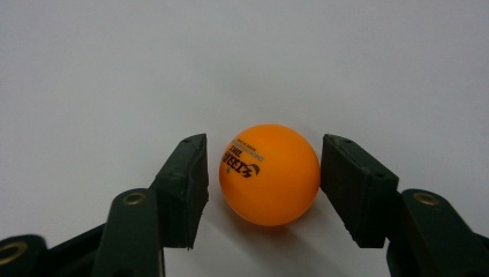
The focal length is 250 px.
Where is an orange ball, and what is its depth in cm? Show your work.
Pixel: (269, 174)
Opposite edges: (269, 124), (269, 226)
Span in pixels = 226 - 124 = 102 px
Physical span ≈ 3.5 cm
Depth = focal length · physical span / span in pixels = 250 · 3.5 / 102 = 8.6 cm
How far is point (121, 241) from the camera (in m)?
0.052
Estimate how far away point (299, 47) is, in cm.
15.2
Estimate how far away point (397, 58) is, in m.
0.149
